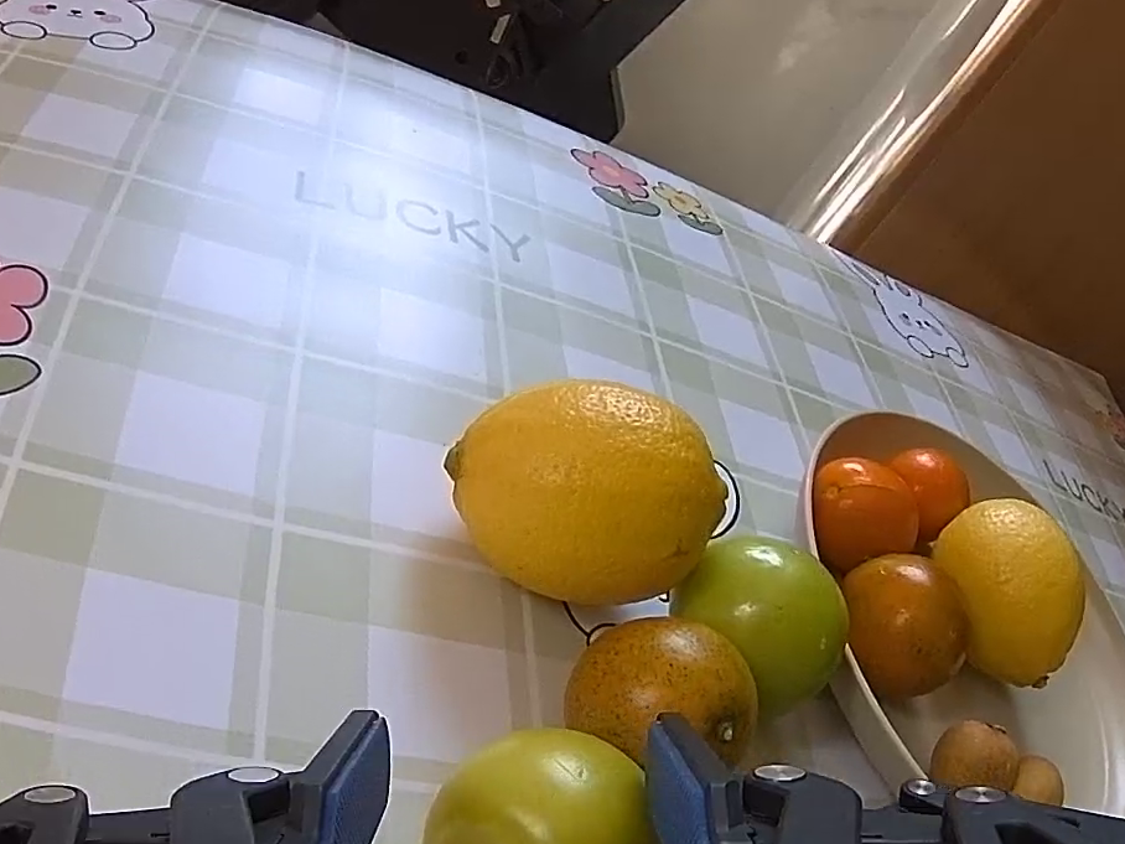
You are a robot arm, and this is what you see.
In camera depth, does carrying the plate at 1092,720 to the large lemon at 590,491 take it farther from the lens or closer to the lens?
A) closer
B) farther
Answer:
A
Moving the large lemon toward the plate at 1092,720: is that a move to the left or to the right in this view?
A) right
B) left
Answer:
A
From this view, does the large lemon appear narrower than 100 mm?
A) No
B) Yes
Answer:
B
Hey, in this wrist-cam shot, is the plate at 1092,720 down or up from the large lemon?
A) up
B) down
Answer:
B
